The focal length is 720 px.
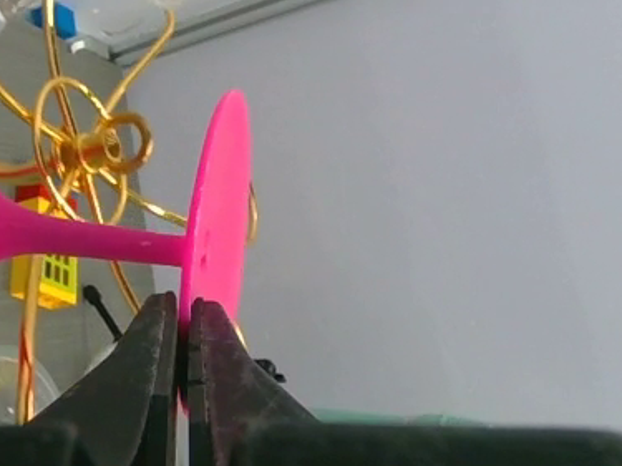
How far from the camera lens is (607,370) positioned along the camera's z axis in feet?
2.74

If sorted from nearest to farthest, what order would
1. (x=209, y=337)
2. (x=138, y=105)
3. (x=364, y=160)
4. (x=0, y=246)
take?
(x=209, y=337), (x=0, y=246), (x=364, y=160), (x=138, y=105)

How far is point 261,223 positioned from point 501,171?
0.30m

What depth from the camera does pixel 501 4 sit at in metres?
0.88

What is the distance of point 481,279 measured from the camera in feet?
2.86

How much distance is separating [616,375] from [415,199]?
11.19 inches

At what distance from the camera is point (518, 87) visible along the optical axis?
0.87 metres

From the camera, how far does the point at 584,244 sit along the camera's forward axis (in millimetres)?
846

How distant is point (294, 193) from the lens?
933 mm

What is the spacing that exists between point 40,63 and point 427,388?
1.934 ft

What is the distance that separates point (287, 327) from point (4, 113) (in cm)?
44.0

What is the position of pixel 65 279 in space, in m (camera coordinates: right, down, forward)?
(-0.247, 0.047, 0.692)

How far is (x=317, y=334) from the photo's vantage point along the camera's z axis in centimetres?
91.7

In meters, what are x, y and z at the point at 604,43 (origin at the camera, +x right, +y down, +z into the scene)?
(0.319, -0.210, 0.848)

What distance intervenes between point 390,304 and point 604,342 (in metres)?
0.23

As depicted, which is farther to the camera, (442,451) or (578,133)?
(578,133)

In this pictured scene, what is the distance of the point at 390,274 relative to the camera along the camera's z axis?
0.90 metres

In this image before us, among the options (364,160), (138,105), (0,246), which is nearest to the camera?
(0,246)

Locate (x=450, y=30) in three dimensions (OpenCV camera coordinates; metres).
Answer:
(0.162, -0.243, 0.890)

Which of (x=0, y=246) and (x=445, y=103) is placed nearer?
(x=0, y=246)

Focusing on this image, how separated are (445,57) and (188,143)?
0.35 m

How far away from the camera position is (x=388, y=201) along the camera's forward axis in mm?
902

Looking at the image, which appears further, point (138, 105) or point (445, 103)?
point (138, 105)
